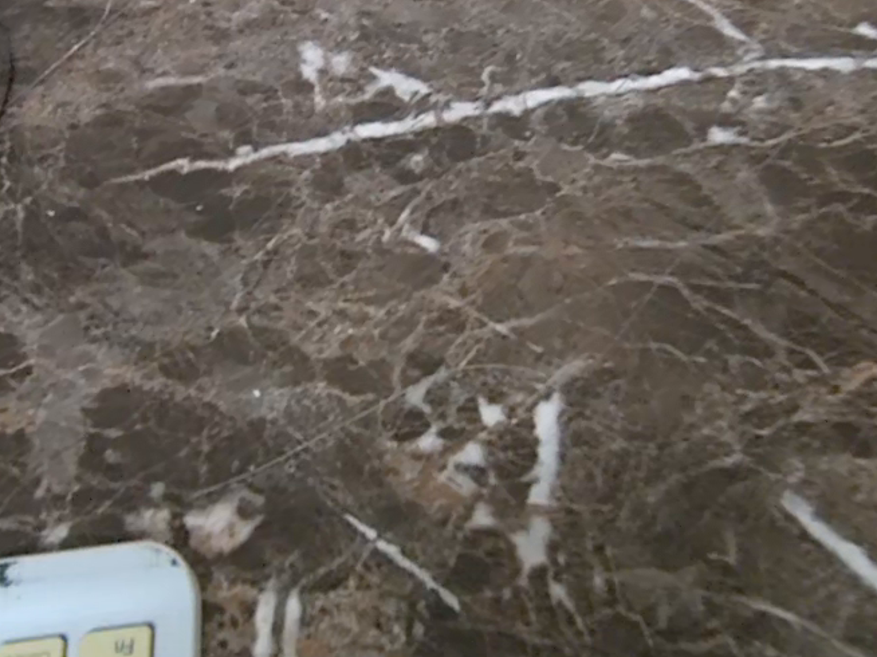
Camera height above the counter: 0.19 meters
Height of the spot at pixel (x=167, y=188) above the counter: 0.00 meters
